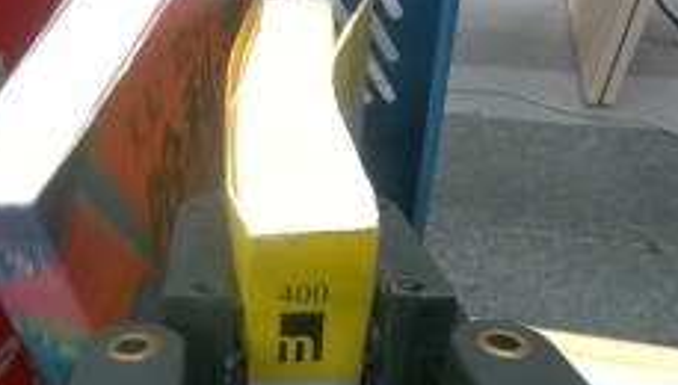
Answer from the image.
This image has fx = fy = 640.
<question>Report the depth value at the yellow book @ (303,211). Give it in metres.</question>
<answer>0.08 m</answer>
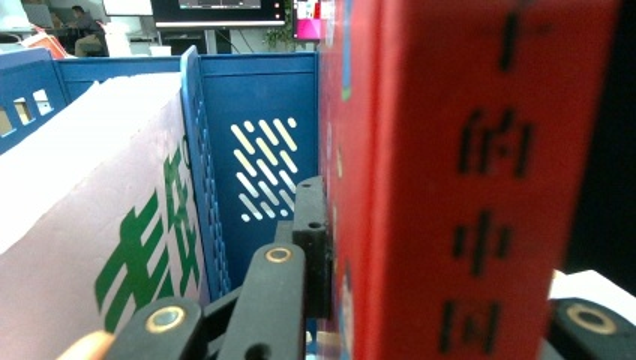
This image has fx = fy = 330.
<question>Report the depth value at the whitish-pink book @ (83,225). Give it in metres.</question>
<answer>0.05 m</answer>
